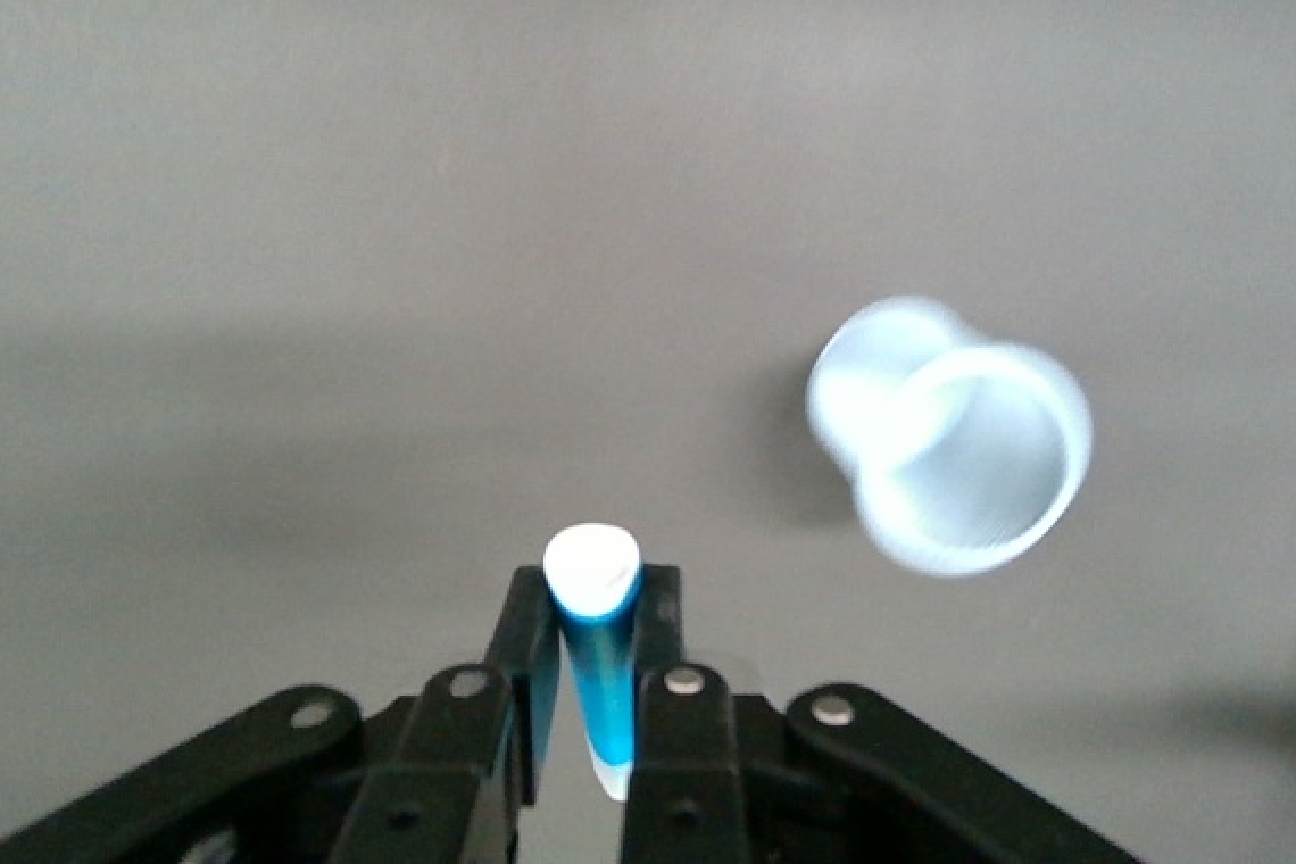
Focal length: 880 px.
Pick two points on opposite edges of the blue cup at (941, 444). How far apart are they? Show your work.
True size ≈ 12.3 cm
Edges: (808, 383), (1070, 503)
Size in the image = √((1070 - 808)² + (503 - 383)²) = 288 px
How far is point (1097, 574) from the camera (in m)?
0.469
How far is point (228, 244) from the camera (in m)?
0.395
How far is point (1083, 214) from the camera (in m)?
0.426
